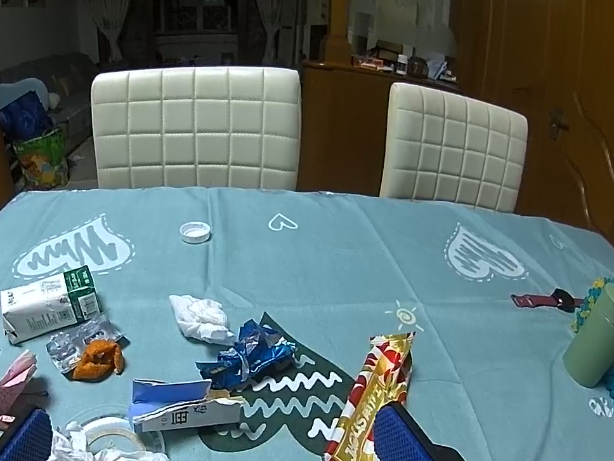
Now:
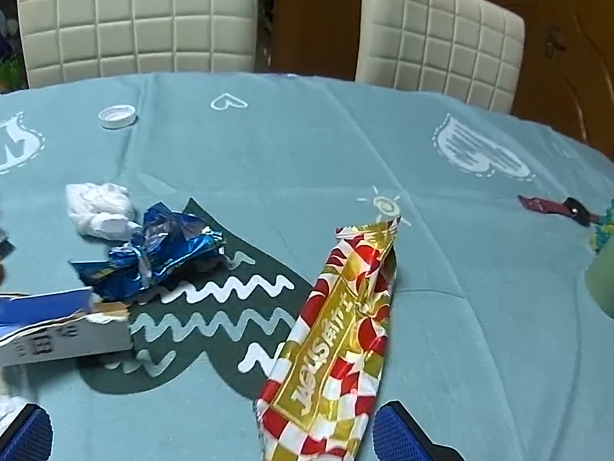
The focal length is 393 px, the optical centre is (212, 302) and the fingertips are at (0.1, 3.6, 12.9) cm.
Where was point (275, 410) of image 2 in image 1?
[335, 459]
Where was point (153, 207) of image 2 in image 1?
[247, 323]
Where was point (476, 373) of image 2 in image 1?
[466, 439]
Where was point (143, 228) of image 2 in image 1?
[239, 337]
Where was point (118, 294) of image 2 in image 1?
[224, 384]
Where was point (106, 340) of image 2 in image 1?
[226, 415]
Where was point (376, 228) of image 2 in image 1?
[398, 337]
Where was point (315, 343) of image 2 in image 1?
[358, 418]
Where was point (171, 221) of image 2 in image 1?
[259, 333]
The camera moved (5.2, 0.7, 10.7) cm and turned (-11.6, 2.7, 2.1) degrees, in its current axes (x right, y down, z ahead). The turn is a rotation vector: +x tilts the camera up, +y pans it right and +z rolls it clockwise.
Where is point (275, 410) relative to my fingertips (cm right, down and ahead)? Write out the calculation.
In image 1: (335, 459)
Lens distortion: too large to triangulate
Estimated depth ≈ 17.7 cm
Right of the camera ≈ 3.0 cm
Down from the camera ≈ 5.0 cm
From the fingertips = (right, down, depth) − fingertips = (3.0, 5.0, 17.7) − (0.1, 3.6, 12.9) = (2.9, 1.4, 4.8) cm
Between the fingers? no
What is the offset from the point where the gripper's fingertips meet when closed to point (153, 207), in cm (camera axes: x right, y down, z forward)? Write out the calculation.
In image 1: (247, 323)
Lens distortion: small
Without the rotation = (247, 323) rotated by (11.6, -2.7, -2.1) degrees = (228, 242)
Shift in x = 228 − 153 = 75 px
Pixels from centre = 228 − 212 = 16 px
Depth = (focal length × move right − pixels from centre × move ahead) / shift = (393 × 5.2 − 16 × 10.7) / 75 = (2043.6 − 171.2) / 75 = 1872.4 / 75 = 25.0 cm
Right of the camera ≈ -3.8 cm
Down from the camera ≈ -6.2 cm
From the fingertips = (right, down, depth) − fingertips = (-3.8, -6.2, 25.0) − (0.1, 3.6, 12.9) = (-3.9, -9.8, 12.1) cm
Between the fingers? no
